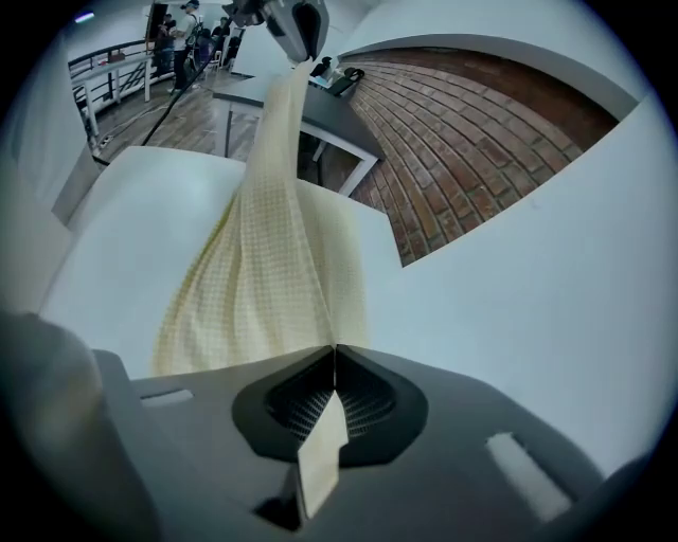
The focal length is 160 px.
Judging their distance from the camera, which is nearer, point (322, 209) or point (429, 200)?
point (322, 209)

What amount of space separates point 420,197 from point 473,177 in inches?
7.90

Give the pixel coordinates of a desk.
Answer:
[339, 114]

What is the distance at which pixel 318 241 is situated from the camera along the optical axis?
236 millimetres

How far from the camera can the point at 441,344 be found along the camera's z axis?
8.42 inches

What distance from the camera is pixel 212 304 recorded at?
0.483ft

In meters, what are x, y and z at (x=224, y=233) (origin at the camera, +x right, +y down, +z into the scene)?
(-0.139, -0.044, 0.173)

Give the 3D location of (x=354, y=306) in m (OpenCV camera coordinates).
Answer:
(0.027, 0.056, 0.227)

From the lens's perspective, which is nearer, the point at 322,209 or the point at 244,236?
the point at 244,236

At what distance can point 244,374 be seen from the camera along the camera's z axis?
60 millimetres

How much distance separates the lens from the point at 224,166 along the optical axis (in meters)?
0.205

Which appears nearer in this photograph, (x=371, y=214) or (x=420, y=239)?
(x=371, y=214)

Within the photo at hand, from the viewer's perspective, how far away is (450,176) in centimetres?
41.6

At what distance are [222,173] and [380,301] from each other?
1.092ft

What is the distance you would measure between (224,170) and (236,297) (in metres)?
0.207

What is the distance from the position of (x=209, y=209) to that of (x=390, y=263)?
12.48 inches

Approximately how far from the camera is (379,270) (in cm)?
28.4

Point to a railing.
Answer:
[106,69]

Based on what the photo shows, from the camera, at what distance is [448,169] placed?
0.422 m
